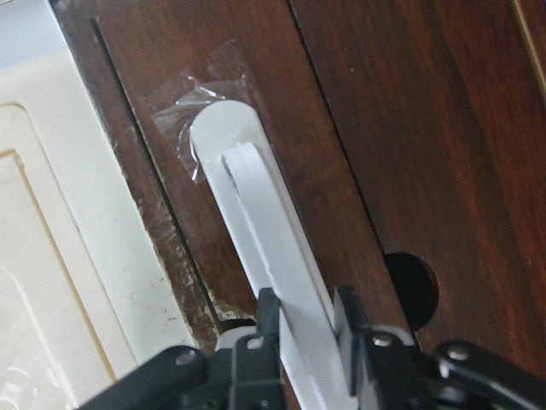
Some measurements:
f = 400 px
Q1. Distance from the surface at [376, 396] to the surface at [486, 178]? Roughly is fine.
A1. 13 cm.

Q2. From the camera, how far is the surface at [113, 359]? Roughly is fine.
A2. 17 cm.

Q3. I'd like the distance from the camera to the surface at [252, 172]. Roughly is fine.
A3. 14 cm.

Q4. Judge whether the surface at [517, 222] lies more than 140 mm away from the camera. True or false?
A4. True.

